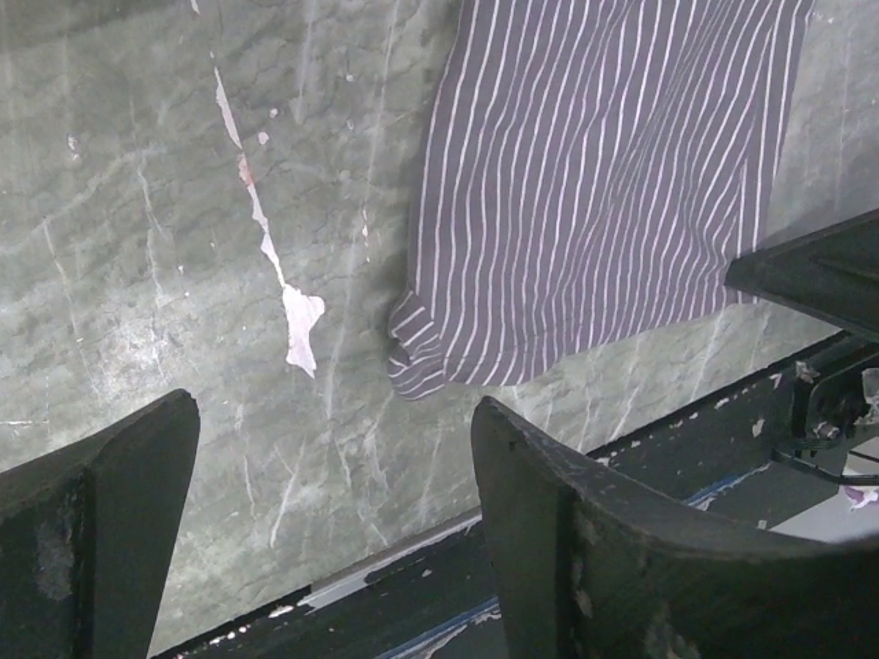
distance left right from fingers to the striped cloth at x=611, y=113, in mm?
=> right: 109
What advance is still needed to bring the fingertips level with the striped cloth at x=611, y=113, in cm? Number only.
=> 14.2
